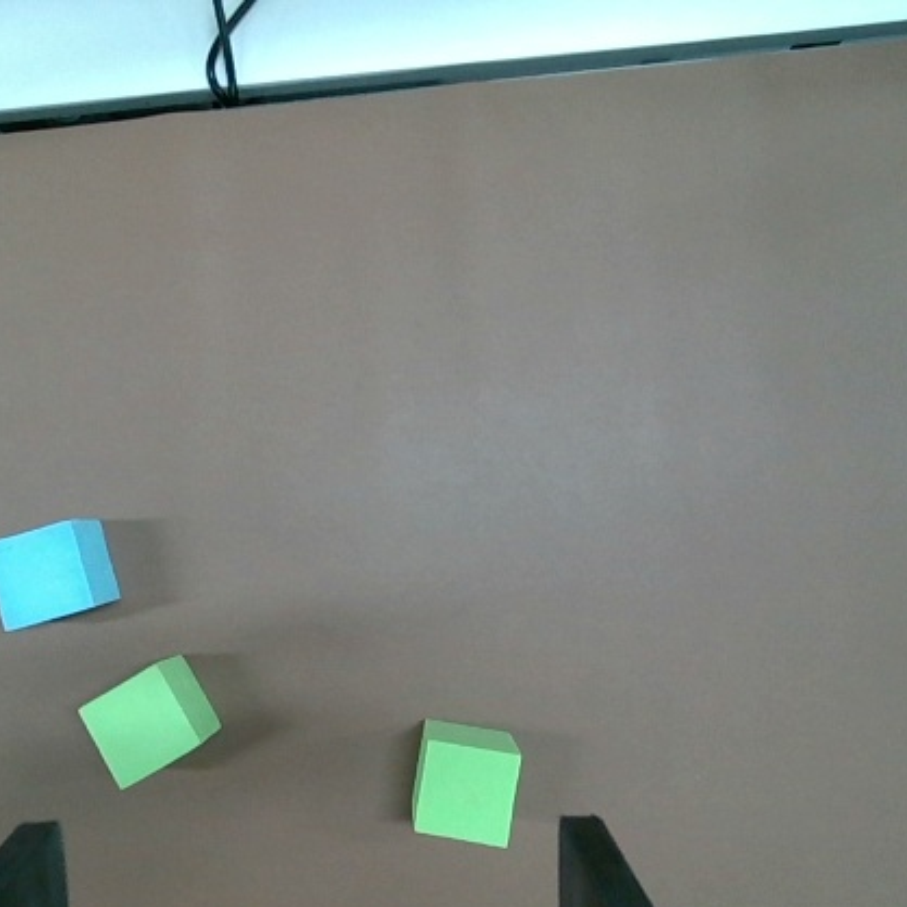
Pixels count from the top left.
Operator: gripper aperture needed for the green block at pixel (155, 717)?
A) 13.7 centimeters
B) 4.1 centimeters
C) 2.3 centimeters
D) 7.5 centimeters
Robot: D
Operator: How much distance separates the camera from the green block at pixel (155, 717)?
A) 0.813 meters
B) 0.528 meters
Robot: B
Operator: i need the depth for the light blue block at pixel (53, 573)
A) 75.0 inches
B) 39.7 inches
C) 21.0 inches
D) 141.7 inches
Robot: C
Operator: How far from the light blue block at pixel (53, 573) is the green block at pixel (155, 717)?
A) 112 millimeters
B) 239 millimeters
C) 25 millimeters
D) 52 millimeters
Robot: A
